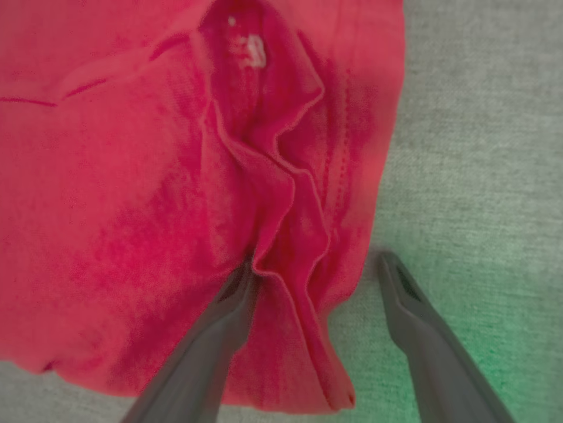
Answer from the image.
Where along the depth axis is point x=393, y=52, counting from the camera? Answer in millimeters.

About 84 millimeters.

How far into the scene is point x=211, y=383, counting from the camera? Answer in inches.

It's 3 inches away.

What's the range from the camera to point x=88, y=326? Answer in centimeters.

Roughly 12 centimeters.

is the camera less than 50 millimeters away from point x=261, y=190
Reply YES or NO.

NO

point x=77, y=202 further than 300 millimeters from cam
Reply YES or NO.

NO

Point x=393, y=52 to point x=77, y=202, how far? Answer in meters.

That's roughly 0.12 meters.

